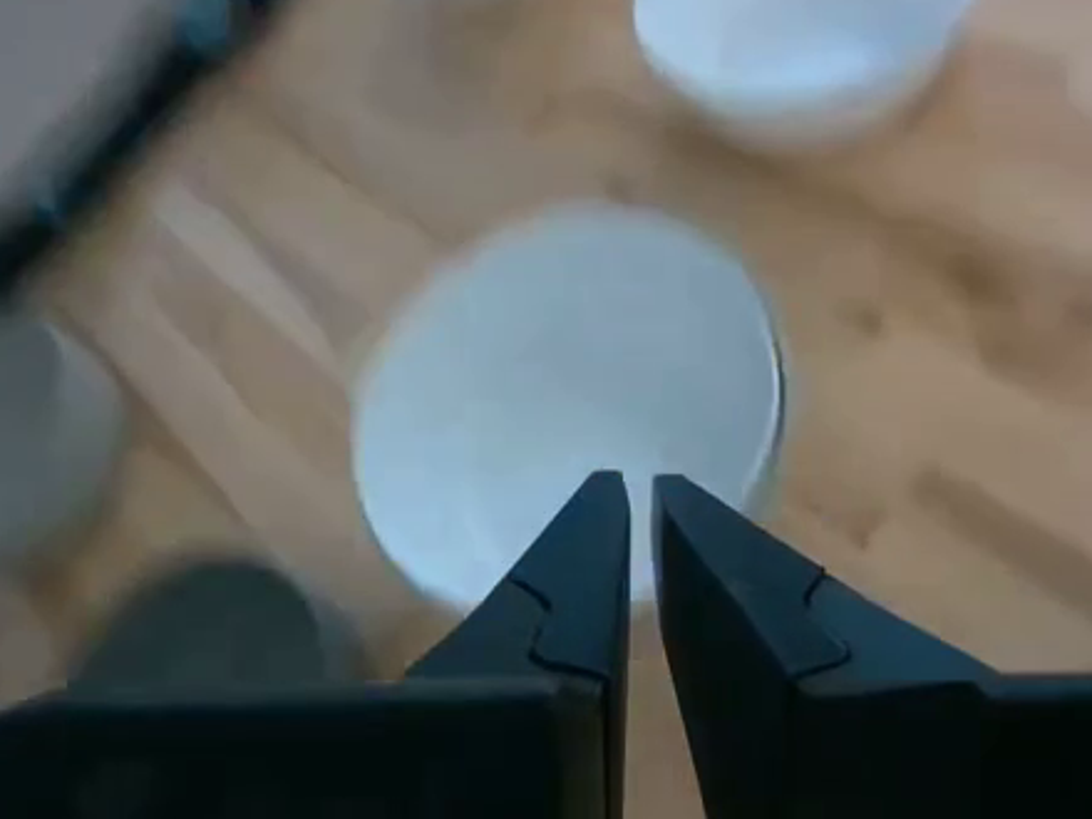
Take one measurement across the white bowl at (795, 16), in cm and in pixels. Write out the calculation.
True size ≈ 13.8 cm
Opposite edges: (639, 37), (951, 37)
Size in pixels = 951 - 639 = 312 px
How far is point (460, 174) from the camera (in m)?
0.476
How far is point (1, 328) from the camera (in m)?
0.486
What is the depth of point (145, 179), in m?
0.590
